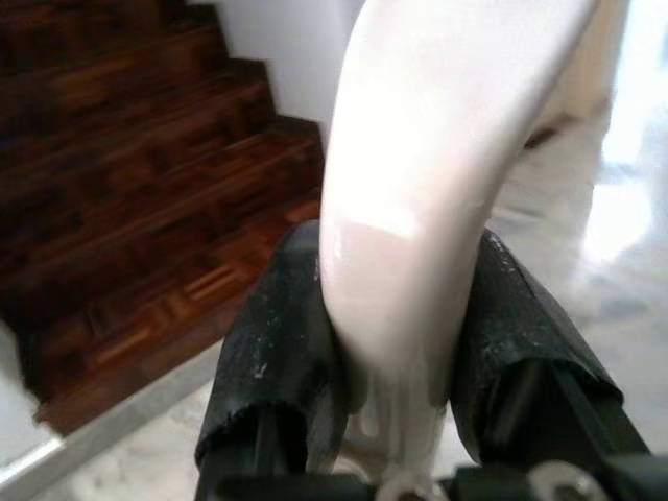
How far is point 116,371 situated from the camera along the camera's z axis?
888 millimetres

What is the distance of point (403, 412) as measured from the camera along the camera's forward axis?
7.0 cm

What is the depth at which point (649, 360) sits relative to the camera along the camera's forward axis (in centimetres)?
88.3

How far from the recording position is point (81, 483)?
0.89 meters

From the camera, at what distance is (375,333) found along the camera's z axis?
62mm

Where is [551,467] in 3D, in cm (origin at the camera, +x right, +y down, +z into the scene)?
(4.5, 4.6, 8.9)

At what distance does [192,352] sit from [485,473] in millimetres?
978

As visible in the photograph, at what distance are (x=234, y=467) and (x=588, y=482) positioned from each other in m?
0.07

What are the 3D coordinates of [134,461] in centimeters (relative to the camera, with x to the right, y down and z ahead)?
(-43.1, 46.1, 90.6)

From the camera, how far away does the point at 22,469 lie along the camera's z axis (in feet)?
2.79

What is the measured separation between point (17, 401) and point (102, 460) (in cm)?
23.1

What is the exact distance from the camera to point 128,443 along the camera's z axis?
0.94m

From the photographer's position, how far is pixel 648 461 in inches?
3.41

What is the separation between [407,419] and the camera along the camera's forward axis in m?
0.07

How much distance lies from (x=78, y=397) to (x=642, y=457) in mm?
1005

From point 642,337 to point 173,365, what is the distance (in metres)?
1.04

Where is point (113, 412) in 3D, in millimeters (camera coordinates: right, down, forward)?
(-479, 359, 913)
